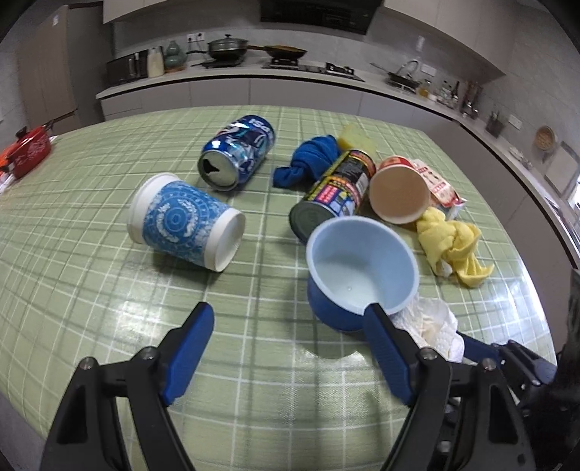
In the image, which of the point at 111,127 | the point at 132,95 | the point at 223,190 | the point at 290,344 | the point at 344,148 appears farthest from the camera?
the point at 132,95

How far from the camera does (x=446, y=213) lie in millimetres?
261

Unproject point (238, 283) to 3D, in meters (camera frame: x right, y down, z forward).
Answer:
(-0.043, 0.040, 0.188)

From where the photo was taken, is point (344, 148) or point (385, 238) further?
point (344, 148)

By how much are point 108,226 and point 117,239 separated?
32 millimetres

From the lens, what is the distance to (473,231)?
0.194 metres

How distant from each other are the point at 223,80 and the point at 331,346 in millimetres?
1684

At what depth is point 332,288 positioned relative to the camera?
19.3 centimetres

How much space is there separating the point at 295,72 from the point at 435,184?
56.29 inches

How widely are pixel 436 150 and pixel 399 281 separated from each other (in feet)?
1.573

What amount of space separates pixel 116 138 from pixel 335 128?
47.9 centimetres

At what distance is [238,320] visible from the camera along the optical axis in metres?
0.166

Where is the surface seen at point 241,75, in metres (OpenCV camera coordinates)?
(-0.324, -1.100, 1.300)

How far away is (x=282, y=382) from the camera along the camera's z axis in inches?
5.43

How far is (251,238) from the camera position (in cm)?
22.2

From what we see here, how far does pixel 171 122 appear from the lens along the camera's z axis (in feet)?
1.368

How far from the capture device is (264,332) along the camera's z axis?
0.162 meters

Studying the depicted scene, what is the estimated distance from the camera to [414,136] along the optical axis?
0.502 metres

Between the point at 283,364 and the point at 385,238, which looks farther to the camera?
the point at 385,238

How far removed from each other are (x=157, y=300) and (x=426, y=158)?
0.525 meters

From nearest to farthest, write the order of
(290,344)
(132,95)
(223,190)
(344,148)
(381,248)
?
(290,344), (381,248), (223,190), (344,148), (132,95)

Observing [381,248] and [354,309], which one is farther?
[381,248]

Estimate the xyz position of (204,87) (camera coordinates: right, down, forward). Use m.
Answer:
(-0.592, -1.045, 1.320)
